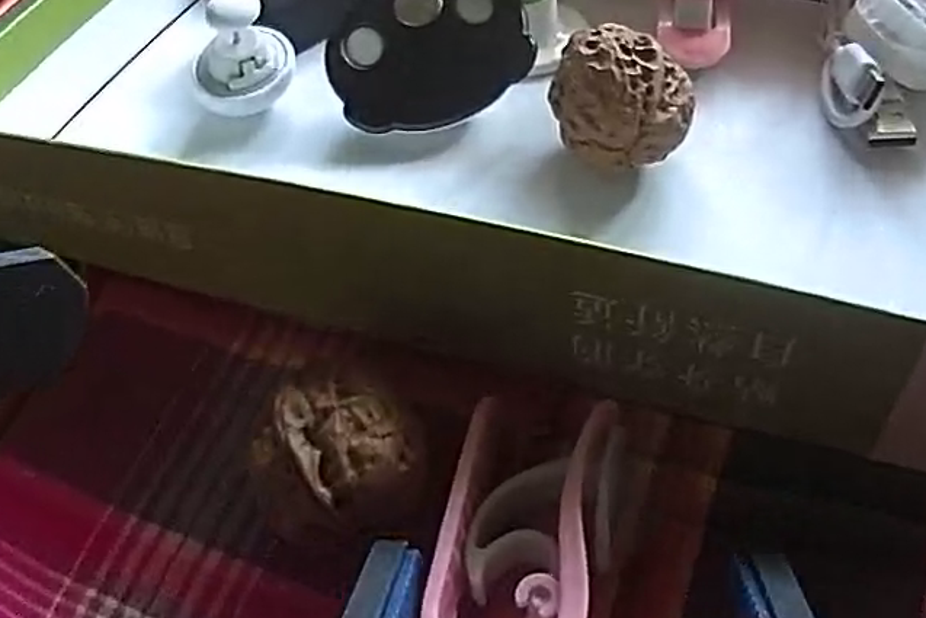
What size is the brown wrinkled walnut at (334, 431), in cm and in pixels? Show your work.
Physical size ≈ 2.4 cm
Edge pixels: (330, 371), (343, 537)
Size in the image = √((343 − 330)² + (537 − 371)²) = 167 px
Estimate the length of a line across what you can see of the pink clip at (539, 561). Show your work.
Physical size ≈ 2.4 cm
Edge pixels: (440, 535), (600, 578)
Size in the image = √((600 − 440)² + (578 − 535)²) = 166 px
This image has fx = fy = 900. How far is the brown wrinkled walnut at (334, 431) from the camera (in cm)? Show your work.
Distance from the camera = focal length × physical size ÷ size in the image = 900 × 2.4 ÷ 167 = 12.9 cm
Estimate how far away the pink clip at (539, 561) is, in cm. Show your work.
Distance from the camera = focal length × physical size ÷ size in the image = 900 × 2.4 ÷ 166 = 13.0 cm
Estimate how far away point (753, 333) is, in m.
0.123
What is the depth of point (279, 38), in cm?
19.9
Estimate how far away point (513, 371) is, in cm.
15.1
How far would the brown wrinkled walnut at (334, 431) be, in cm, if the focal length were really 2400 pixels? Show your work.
Distance from the camera = focal length × physical size ÷ size in the image = 2400 × 2.4 ÷ 167 = 34.5 cm
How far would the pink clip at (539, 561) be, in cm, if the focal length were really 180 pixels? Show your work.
Distance from the camera = focal length × physical size ÷ size in the image = 180 × 2.4 ÷ 166 = 2.6 cm
